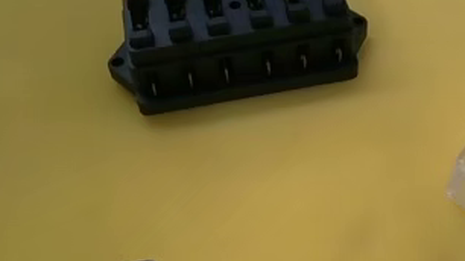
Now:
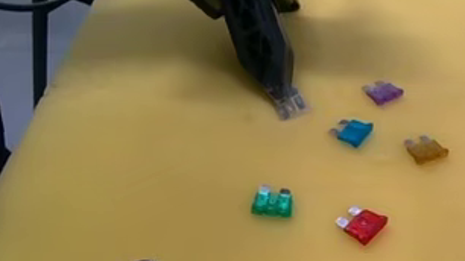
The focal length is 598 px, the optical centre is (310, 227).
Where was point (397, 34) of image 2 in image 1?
out of view
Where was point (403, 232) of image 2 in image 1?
out of view
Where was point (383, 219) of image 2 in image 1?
out of view
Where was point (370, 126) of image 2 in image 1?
out of view
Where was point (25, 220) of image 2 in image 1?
out of view
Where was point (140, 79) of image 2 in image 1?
out of view
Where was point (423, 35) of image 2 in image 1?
out of view
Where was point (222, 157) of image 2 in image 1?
out of view
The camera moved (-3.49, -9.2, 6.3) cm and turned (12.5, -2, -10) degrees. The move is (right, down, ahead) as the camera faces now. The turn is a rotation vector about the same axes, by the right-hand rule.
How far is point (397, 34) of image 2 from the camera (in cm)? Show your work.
Match in image 1: out of view, so can't triangulate
Estimated depth ≈ 37.9 cm
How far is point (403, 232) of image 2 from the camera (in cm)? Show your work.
Match in image 1: out of view, so can't triangulate
Estimated depth ≈ 26.8 cm
